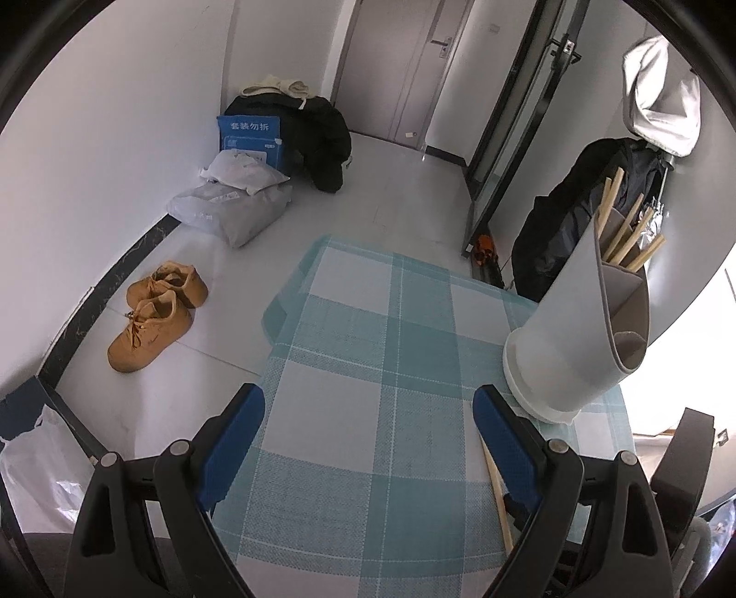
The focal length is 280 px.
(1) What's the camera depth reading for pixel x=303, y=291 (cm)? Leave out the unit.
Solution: 25.0
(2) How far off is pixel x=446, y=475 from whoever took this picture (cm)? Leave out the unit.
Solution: 17.4
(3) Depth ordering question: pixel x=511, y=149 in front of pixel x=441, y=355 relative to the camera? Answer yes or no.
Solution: No.
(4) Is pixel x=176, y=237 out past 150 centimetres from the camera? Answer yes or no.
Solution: No.
